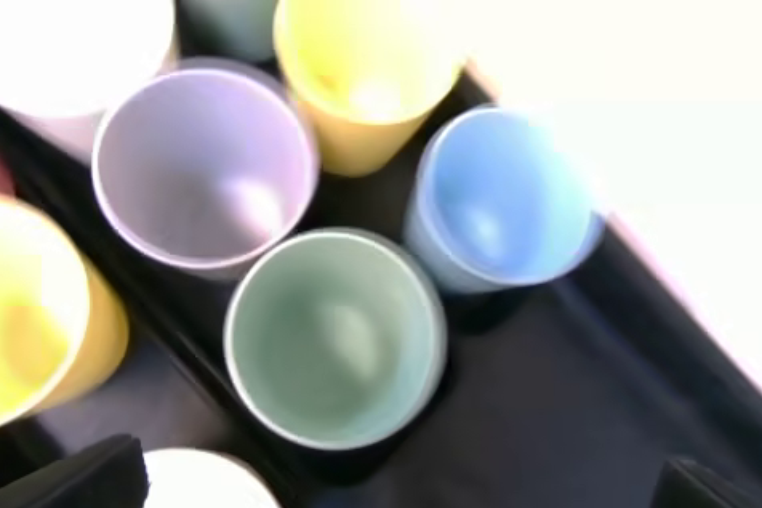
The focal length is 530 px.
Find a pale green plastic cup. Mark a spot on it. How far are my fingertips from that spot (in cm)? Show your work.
Where the fingertips would meet: at (399, 478), depth: about 9.7 cm
Pale green plastic cup: at (338, 338), depth: about 26.6 cm
Forward = object depth - fingertip depth = 26.6 - 9.7 = 16.9 cm
Right of the fingertips: about -3.0 cm
Down from the fingertips: about -1.1 cm
Total distance = sqrt(forward^2 + right^2 + down^2) = sqrt(16.9^2 + (-3.0)^2 + (-1.1)^2) = 17.2 cm
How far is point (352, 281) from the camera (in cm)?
23.3
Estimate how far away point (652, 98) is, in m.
0.279
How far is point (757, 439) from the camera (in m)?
0.285
